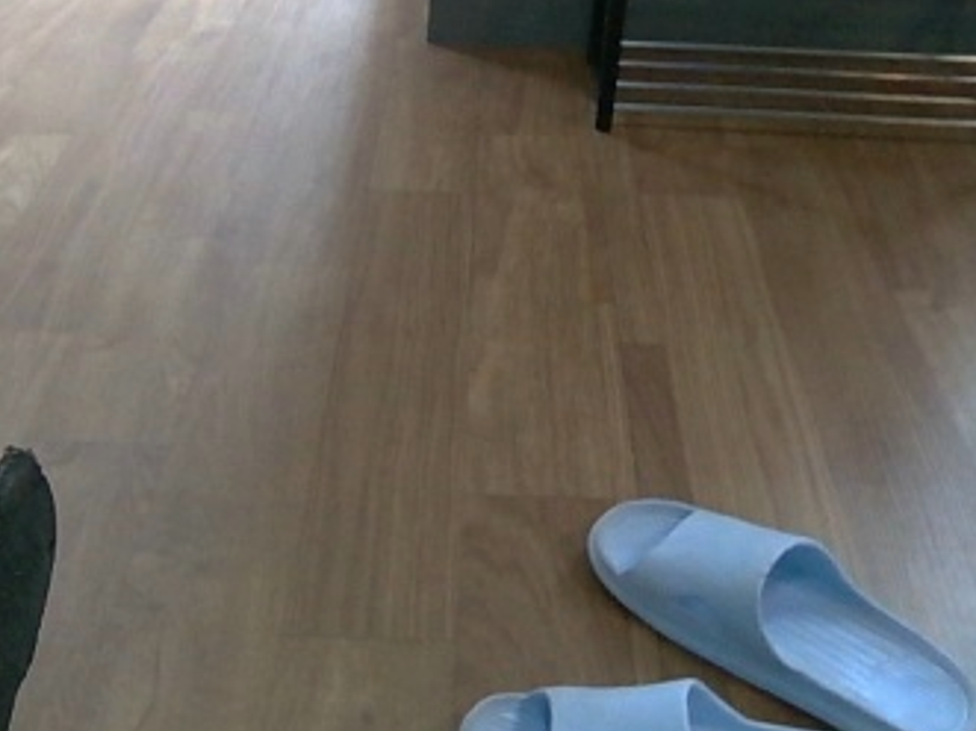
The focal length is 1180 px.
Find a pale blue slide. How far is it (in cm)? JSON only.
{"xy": [753, 596], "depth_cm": 67.4}
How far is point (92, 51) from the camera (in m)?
1.457
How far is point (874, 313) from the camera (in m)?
0.983
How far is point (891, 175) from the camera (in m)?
1.183
